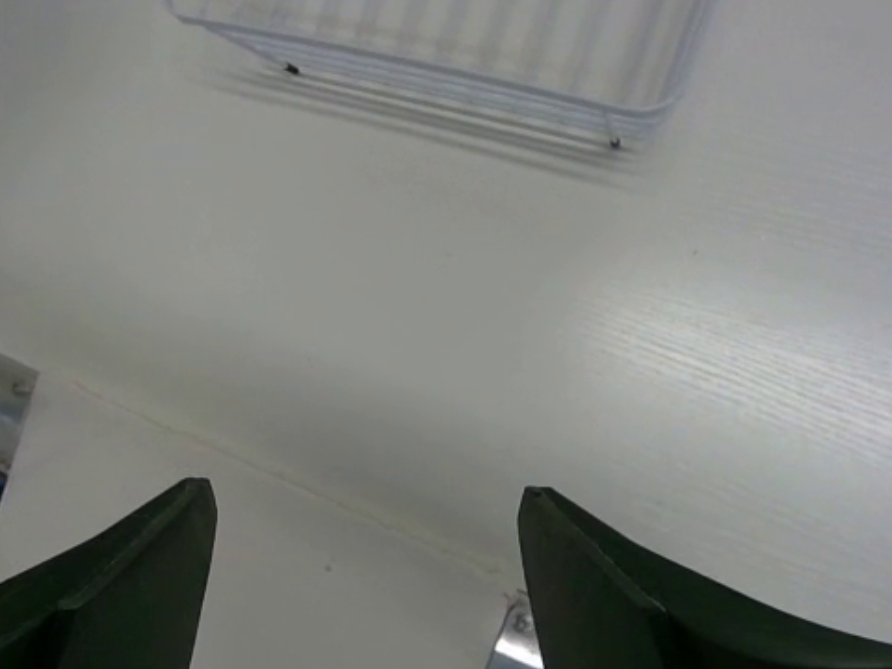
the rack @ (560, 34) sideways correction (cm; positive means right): 13
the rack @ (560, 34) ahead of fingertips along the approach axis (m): 0.40
